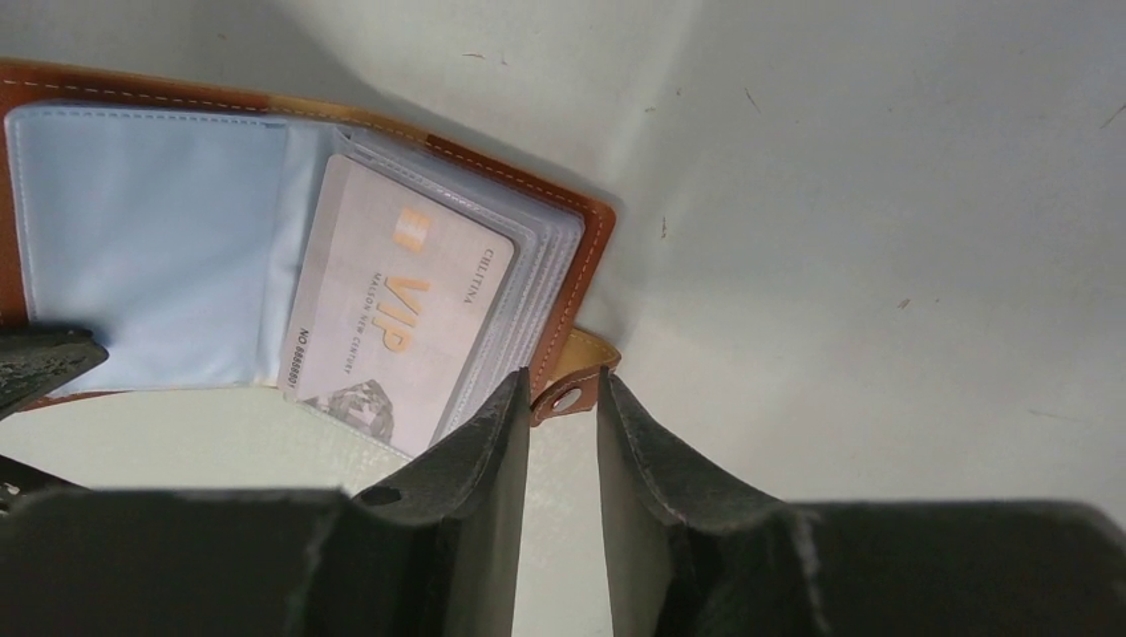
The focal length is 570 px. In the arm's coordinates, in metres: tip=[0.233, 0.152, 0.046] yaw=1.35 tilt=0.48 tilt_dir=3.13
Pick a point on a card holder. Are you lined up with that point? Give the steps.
Card holder: at (36, 82)
Going straight down, the gripper lands at: (574, 325)
Offset right in the picture ≈ -0.101 m
Offset up in the picture ≈ 0.073 m
Picture right, in the arm's axes = (cos(yaw), sin(yaw)) = (cos(1.35), sin(1.35)) = (0.219, 0.976)
Picture up, in the arm's axes = (-sin(yaw), cos(yaw)) = (-0.976, 0.219)
Move = offset right × picture right + offset up × picture up = -0.101 × (0.219, 0.976) + 0.073 × (-0.976, 0.219) = (-0.093, -0.083) m
Goal = tip + move = (0.233, 0.152) + (-0.093, -0.083) = (0.140, 0.069) m
Distance to move = √((-0.093)² + (-0.083)²) = 0.125 m
Lined up (within 0.02 m)? 0.125 ≥ 0.02, so no
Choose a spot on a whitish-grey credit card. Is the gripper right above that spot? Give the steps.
Whitish-grey credit card: at (404, 268)
Going straight down, the gripper lands at: (574, 325)
Offset right in the picture ≈ -0.047 m
Offset up in the picture ≈ 0.022 m
Picture right, in the arm's axes = (cos(yaw), sin(yaw)) = (cos(1.35), sin(1.35)) = (0.219, 0.976)
Picture up, in the arm's axes = (-sin(yaw), cos(yaw)) = (-0.976, 0.219)
Move = offset right × picture right + offset up × picture up = -0.047 × (0.219, 0.976) + 0.022 × (-0.976, 0.219) = (-0.032, -0.041) m
Goal = tip + move = (0.233, 0.152) + (-0.032, -0.041) = (0.201, 0.111) m
Distance to move = √((-0.032)² + (-0.041)²) = 0.052 m
Lined up (within 0.02 m)? 0.052 ≥ 0.02, so no
